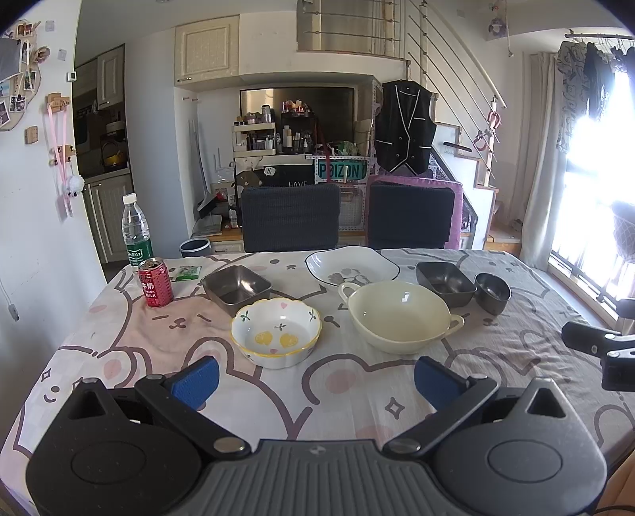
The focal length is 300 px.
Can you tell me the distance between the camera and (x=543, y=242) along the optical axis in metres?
2.308

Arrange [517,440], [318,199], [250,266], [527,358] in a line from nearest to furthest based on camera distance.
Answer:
1. [517,440]
2. [527,358]
3. [250,266]
4. [318,199]

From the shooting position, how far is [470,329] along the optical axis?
0.525 metres

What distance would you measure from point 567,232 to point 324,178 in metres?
2.500

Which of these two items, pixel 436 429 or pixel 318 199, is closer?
pixel 436 429

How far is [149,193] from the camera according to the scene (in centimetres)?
200.3

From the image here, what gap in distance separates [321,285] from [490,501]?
628mm

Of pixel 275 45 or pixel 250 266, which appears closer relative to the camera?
pixel 250 266

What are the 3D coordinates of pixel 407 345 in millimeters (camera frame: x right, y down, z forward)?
(141, 87, 442)

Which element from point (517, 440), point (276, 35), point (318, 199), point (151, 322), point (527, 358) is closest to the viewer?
point (517, 440)

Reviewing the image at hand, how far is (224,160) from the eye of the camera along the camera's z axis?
2.434 meters

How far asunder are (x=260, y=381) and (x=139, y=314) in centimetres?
33.4

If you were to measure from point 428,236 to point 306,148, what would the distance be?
4.244ft

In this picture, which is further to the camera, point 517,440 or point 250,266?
point 250,266

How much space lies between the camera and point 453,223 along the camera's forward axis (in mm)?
2117

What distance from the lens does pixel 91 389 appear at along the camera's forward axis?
71mm

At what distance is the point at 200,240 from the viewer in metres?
2.194

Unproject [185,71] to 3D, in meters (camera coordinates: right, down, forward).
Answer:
(-0.931, -1.557, 1.536)

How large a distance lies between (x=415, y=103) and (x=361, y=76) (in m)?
0.442

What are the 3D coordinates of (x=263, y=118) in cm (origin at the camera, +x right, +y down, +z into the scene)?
(-40.1, -131.1, 196.9)

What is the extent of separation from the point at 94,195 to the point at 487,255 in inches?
109.68

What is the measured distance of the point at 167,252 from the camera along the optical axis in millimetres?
2284

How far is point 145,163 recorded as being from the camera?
6.146 ft
